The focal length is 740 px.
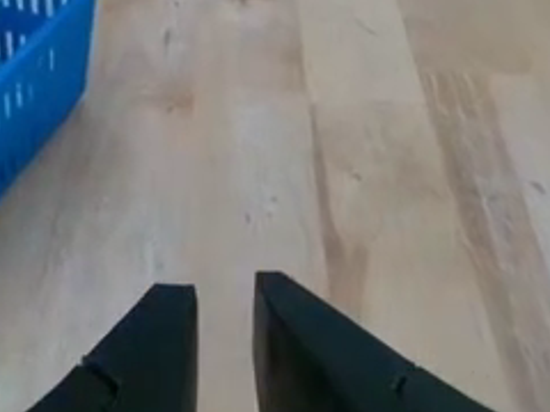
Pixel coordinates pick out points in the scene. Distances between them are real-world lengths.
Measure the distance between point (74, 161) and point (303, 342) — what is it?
0.680 feet

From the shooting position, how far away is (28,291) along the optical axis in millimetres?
232

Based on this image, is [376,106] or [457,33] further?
[457,33]

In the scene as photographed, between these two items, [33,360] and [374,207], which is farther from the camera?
[374,207]

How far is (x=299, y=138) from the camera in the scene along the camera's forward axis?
29.0 centimetres

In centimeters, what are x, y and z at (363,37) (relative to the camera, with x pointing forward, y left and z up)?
(33.6, -3.8, 7.5)

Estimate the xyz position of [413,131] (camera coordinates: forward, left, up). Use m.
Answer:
(0.295, -0.052, 0.029)

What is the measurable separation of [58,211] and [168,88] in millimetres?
78

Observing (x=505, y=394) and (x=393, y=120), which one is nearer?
(x=505, y=394)

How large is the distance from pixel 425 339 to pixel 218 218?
0.252 feet

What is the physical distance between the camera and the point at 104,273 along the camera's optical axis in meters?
0.239

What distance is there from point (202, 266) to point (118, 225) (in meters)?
0.034

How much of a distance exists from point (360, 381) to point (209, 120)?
0.742ft

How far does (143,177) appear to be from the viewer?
0.270 metres

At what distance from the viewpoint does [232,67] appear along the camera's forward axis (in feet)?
1.039

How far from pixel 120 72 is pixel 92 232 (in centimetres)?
9.0

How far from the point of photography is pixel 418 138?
11.55 inches

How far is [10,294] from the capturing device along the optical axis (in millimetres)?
230

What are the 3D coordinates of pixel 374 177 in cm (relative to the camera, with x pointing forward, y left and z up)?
(27.7, -3.5, 1.1)

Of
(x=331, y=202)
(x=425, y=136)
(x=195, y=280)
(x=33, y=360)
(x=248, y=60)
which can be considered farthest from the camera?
(x=248, y=60)

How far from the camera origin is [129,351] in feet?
0.256

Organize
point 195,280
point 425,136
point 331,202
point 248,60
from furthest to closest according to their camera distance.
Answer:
point 248,60
point 425,136
point 331,202
point 195,280

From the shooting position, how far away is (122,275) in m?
0.239
